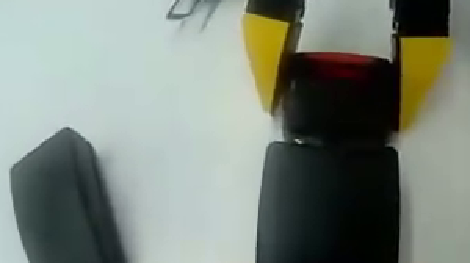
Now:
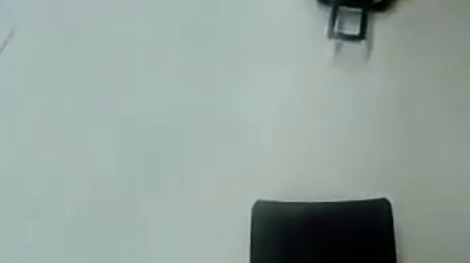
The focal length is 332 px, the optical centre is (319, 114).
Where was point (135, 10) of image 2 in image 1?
[60, 7]
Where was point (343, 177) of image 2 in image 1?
[143, 120]
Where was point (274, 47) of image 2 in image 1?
[134, 28]
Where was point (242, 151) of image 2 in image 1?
[88, 102]
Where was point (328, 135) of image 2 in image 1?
[143, 89]
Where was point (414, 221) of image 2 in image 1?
[183, 157]
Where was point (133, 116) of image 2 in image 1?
[37, 83]
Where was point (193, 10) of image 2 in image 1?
[94, 4]
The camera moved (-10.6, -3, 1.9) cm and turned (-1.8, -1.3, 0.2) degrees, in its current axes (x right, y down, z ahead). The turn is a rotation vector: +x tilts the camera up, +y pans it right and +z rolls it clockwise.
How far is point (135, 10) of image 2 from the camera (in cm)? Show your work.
Match in image 1: (60, 7)
Lens distortion: too large to triangulate
Estimated depth ≈ 22.4 cm
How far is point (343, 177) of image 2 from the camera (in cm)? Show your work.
Match in image 1: (143, 120)
Lens distortion: too large to triangulate
Estimated depth ≈ 14.9 cm
